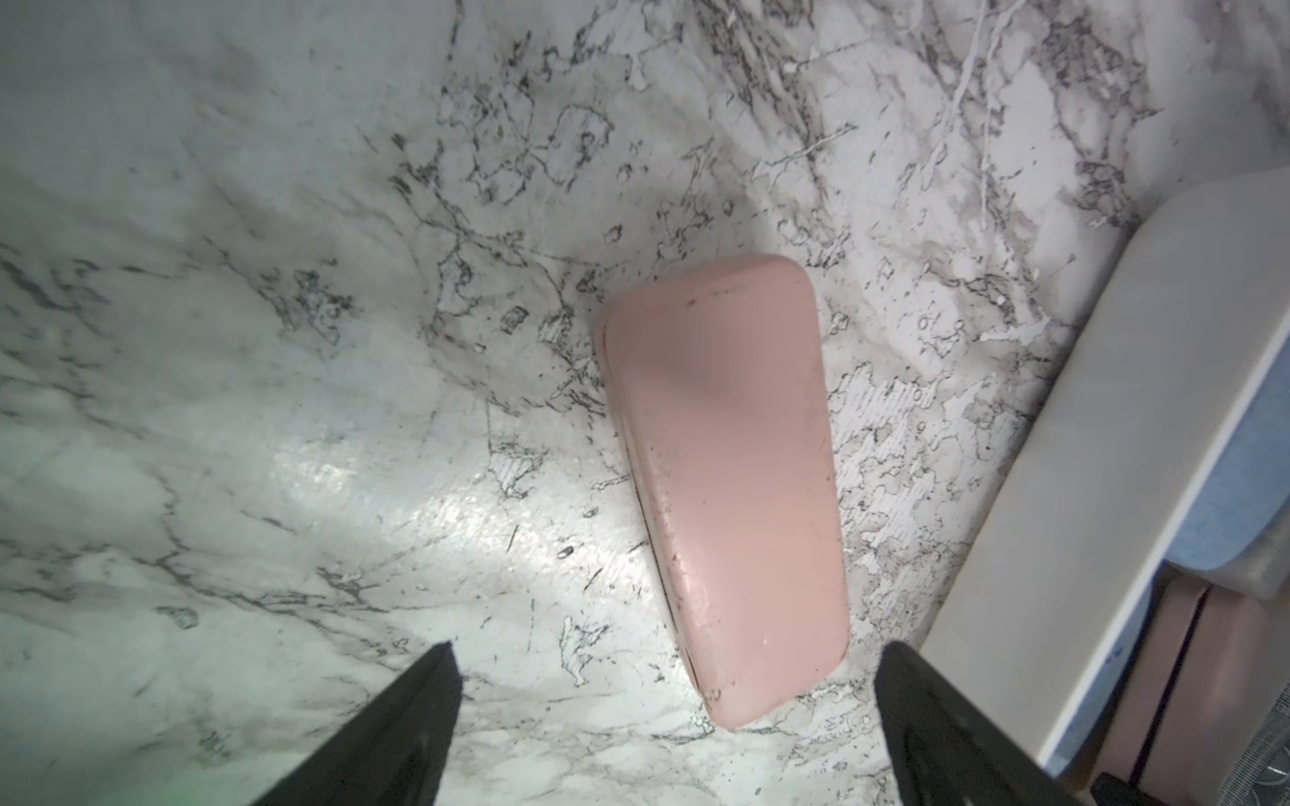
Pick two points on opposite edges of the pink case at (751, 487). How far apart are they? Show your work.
Real size ≈ 6.8 cm
Endpoints: (645, 516), (833, 466)
Size in pixels = sqrt((833 - 645)^2 + (516 - 466)^2) = 195 px
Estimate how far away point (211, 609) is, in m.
0.130
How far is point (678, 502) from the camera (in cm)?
13.8
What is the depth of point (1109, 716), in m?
0.268
